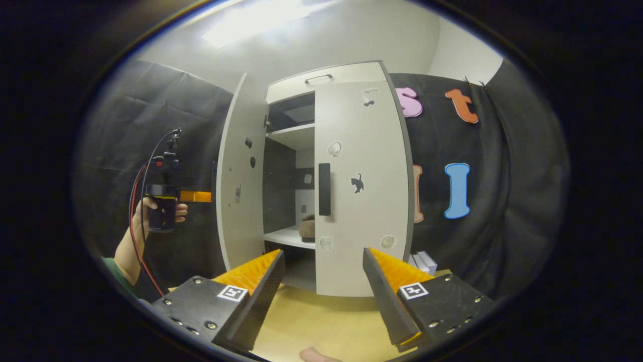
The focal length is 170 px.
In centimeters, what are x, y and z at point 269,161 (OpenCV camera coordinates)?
(-21.6, -10.8, 61.9)

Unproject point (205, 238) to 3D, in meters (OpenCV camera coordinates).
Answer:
(-0.630, 0.325, 0.647)

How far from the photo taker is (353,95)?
40.9 cm

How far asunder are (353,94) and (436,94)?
65.6 centimetres

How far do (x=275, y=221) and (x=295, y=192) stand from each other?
0.755 feet

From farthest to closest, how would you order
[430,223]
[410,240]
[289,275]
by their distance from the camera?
[430,223] > [289,275] > [410,240]

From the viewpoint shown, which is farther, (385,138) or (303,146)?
(303,146)

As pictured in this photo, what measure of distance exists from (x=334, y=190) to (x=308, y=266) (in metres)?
0.490

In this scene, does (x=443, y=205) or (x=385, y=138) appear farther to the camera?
(x=443, y=205)

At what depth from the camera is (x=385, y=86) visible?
1.280ft

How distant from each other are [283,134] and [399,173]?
1.523 ft

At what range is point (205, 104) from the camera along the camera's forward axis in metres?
0.620

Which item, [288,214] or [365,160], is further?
[288,214]

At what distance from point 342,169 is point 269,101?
0.482 m

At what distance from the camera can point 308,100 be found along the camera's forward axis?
575 mm

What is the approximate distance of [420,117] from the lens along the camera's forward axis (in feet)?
2.177

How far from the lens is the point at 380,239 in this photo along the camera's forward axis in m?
0.375

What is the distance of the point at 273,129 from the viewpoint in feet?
2.012

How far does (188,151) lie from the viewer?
574 millimetres

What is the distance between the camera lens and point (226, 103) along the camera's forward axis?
0.761 metres

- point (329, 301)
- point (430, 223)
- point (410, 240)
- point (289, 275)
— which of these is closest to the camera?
point (410, 240)

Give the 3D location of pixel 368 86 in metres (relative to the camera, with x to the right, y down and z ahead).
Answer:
(0.145, -0.352, 0.400)

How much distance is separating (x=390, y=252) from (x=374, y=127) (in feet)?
1.252
